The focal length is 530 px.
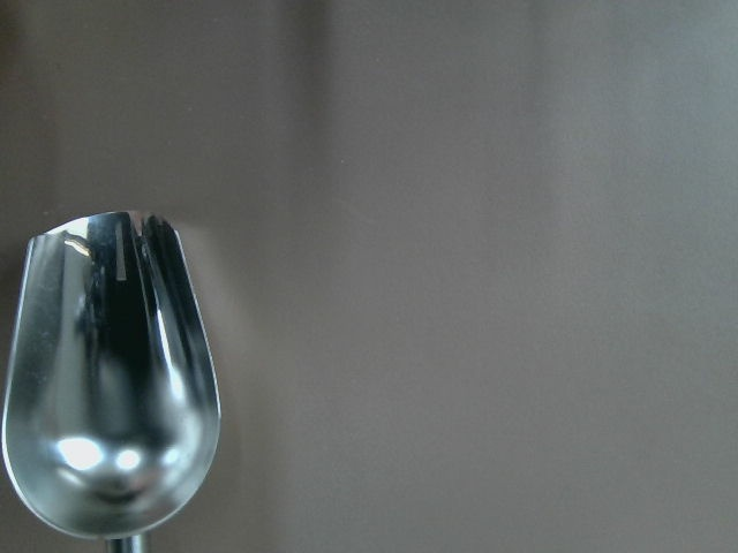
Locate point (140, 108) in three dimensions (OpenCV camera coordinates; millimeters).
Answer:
(-112, -81, 260)

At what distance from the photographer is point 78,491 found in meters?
0.239

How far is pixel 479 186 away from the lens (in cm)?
26.9

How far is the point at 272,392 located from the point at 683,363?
0.705 feet

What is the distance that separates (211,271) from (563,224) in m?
0.179

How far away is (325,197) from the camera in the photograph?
0.266m

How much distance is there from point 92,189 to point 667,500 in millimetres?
339

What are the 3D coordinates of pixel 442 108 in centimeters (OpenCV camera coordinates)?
(3.6, -8.3, 26.5)

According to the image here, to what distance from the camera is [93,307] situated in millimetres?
248

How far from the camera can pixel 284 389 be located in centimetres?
27.3

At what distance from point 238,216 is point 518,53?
0.161m

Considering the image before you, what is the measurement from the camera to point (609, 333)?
0.909 ft

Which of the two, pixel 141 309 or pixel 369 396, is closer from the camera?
pixel 141 309

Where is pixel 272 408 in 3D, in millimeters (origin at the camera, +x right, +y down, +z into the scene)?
(-50, 69, 274)

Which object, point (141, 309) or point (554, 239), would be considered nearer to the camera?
point (141, 309)

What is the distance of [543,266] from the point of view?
273 millimetres

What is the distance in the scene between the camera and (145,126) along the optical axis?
26.0cm

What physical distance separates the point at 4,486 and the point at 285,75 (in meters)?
0.248

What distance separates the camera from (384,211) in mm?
268

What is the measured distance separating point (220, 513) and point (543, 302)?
0.655 feet
